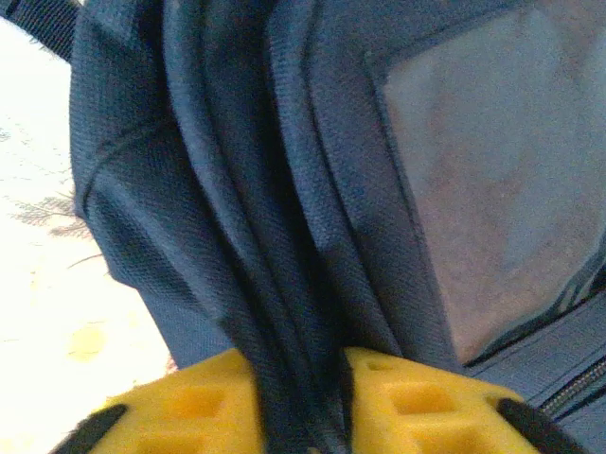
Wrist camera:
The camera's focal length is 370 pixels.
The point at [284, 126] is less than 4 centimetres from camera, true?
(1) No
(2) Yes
1
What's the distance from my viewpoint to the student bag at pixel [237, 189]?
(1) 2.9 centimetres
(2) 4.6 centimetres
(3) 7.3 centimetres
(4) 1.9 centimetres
3
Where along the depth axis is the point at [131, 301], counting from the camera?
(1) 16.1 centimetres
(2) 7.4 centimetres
1
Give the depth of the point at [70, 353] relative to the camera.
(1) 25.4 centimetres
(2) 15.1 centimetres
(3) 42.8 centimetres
2
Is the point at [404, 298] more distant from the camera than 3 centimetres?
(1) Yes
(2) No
1
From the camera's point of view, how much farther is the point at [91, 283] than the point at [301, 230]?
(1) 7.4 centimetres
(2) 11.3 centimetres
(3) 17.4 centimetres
1
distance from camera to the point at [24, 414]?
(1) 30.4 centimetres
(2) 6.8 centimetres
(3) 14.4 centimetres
3
